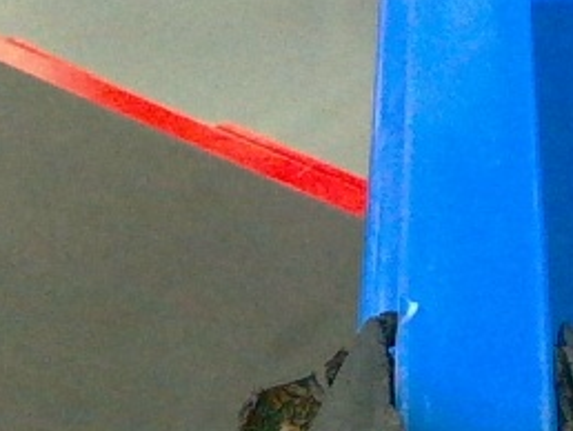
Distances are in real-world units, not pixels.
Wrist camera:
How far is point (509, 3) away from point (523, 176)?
2.7 cm

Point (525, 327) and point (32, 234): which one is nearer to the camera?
point (525, 327)

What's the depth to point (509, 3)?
11.2 cm

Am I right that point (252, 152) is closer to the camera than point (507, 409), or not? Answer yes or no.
no

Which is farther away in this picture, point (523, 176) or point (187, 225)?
point (187, 225)

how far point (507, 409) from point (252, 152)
55.2 cm

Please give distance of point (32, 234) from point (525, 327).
52.6 cm

